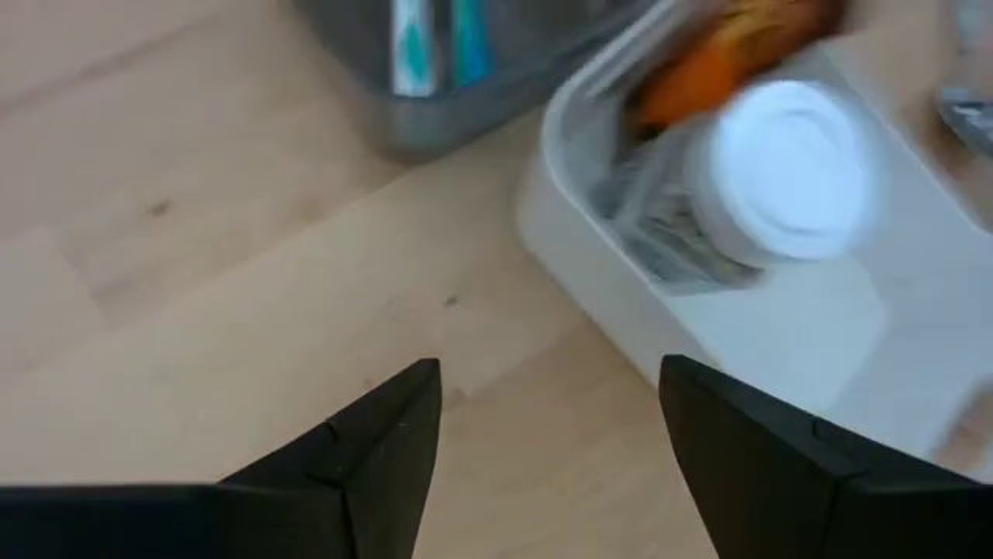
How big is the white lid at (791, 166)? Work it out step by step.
True size ≈ 4.5 cm
Opposite edges: (791, 81), (791, 256)
Size in pixels = 256 − 81 = 175 px
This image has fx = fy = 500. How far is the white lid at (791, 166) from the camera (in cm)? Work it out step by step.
Distance = focal length × true size ÷ size in pixels = 500 × 4.5 ÷ 175 = 12.9 cm
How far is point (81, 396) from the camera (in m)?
0.179
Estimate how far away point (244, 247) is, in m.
0.195
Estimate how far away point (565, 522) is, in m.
0.212
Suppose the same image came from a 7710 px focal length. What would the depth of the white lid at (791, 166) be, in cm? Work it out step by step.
Distance = focal length × true size ÷ size in pixels = 7710 × 4.5 ÷ 175 = 198.3 cm
